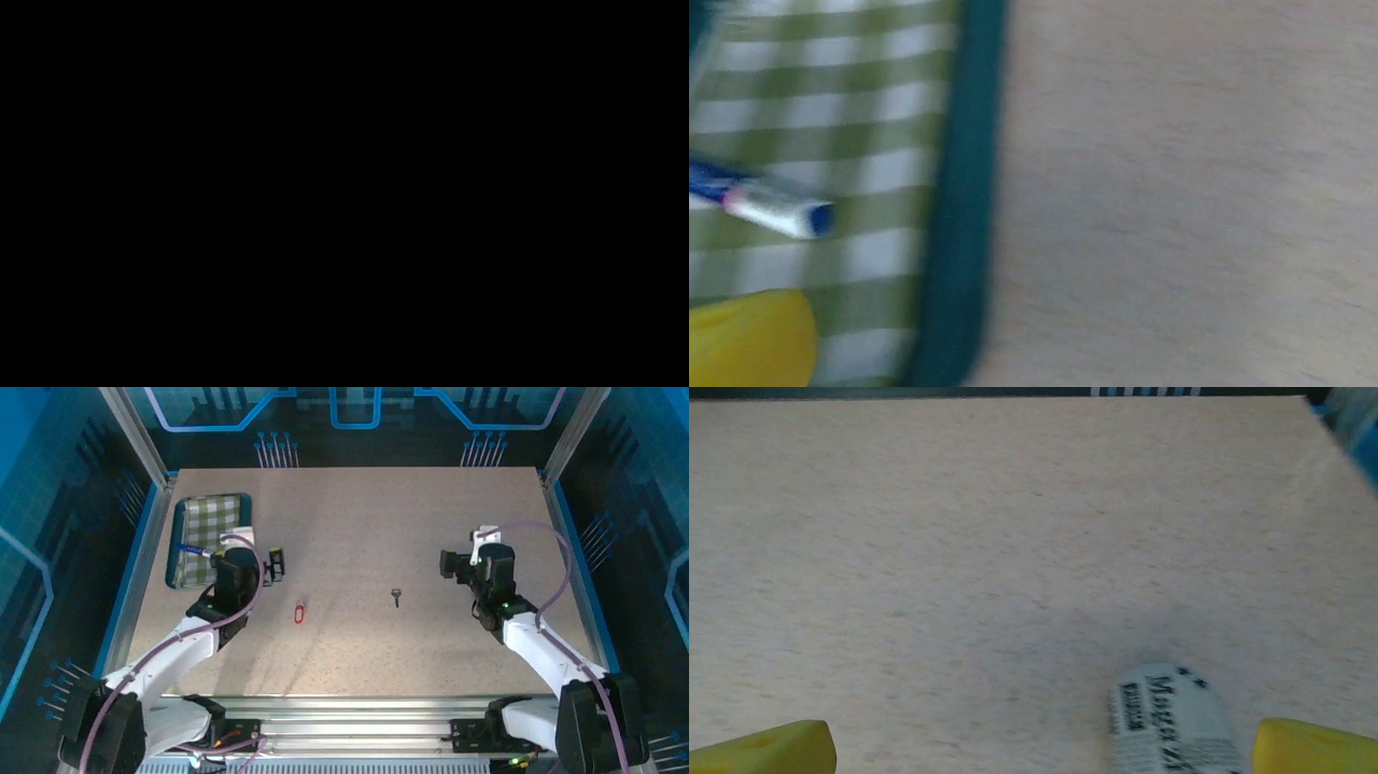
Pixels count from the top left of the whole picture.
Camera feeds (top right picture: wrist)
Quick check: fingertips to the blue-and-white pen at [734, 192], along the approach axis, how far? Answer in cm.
~16.1 centimetres.

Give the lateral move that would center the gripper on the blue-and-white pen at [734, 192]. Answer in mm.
Left by 178 millimetres.

